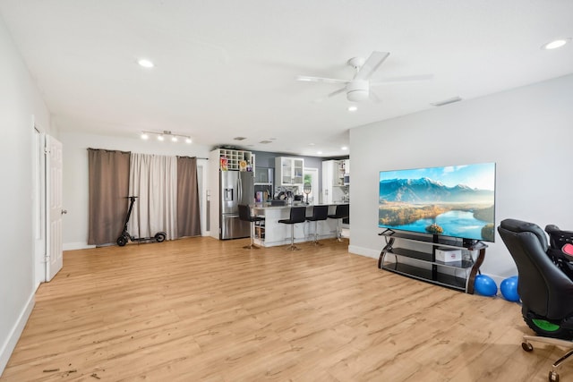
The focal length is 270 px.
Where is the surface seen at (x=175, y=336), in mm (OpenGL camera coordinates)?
(-1012, -1325, -2457)

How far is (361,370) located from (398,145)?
369cm

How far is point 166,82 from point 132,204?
424cm

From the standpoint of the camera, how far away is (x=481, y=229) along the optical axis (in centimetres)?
339

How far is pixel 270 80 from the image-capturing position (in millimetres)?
3141

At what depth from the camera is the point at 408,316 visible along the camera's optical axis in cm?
283

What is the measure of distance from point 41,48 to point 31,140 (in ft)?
3.51

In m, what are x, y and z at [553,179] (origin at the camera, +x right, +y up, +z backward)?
(3.08, 0.13, -3.12)

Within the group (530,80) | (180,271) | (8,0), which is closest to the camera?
(8,0)

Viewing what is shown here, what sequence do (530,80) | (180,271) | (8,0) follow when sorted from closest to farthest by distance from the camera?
(8,0) < (530,80) < (180,271)

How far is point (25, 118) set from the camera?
9.05 feet

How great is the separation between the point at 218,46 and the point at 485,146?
3.61 m

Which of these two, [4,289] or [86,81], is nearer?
[4,289]

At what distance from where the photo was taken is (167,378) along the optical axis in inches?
74.8

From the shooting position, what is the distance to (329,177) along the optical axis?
10.1 metres

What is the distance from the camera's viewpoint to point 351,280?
154 inches

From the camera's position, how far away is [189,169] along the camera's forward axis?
24.3 ft

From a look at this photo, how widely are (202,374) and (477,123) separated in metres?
4.33

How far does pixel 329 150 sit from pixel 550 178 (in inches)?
235

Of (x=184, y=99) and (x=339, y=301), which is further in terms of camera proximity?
(x=184, y=99)

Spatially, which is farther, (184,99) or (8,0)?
(184,99)

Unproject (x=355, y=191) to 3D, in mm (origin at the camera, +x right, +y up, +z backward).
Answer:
(1385, 0, -5402)

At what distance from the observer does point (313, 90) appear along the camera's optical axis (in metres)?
3.44
